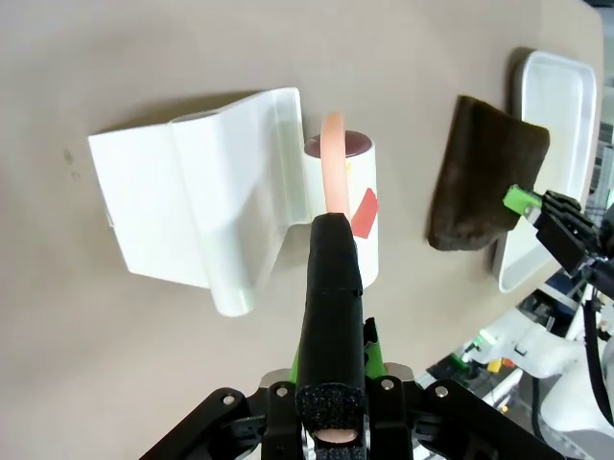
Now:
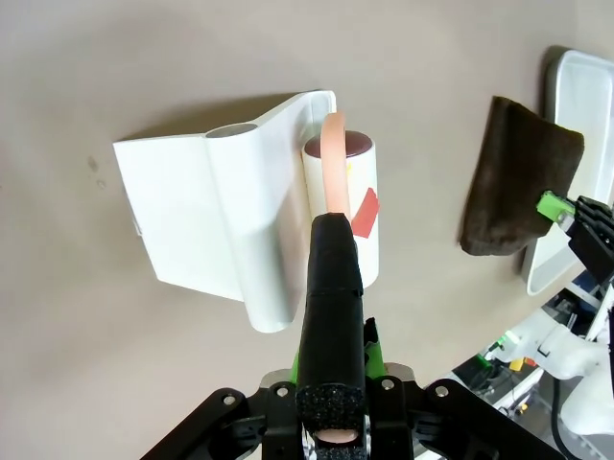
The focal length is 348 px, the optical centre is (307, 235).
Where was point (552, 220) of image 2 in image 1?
[519, 214]
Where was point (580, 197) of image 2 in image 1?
[548, 191]
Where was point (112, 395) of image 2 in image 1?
[86, 392]
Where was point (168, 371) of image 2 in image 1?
[140, 367]
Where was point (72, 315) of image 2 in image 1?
[46, 309]
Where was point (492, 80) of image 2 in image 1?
[457, 79]
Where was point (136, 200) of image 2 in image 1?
[109, 192]
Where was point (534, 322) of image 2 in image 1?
[510, 322]
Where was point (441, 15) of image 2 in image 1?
[406, 17]
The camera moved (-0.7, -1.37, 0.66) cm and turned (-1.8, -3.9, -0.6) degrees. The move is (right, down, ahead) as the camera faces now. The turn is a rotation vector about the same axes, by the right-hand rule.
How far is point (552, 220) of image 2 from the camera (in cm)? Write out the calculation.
Match in image 1: (519, 214)
Lens distortion: too large to triangulate
Depth by eye ~ 29.6 cm
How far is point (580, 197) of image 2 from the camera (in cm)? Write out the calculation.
Match in image 1: (548, 191)
Lens distortion: too large to triangulate
Depth by eye ~ 29.2 cm
